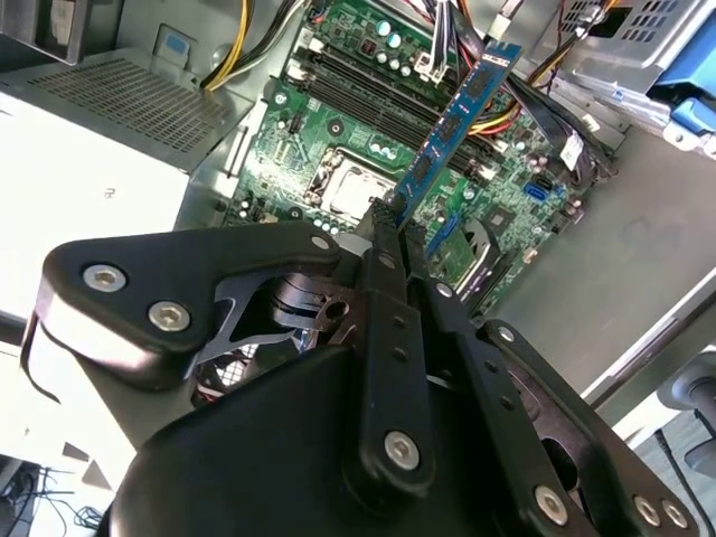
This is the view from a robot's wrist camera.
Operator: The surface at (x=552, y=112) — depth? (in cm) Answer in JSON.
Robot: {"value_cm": 25}
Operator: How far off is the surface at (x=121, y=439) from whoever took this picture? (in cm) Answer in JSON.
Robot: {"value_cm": 6}
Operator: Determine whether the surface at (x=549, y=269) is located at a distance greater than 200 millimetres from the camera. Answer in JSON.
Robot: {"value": true}
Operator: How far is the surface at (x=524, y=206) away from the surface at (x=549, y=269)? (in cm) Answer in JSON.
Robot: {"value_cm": 5}
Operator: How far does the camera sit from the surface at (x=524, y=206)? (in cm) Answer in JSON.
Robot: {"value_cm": 35}
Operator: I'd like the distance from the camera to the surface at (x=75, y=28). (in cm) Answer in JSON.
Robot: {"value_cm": 16}
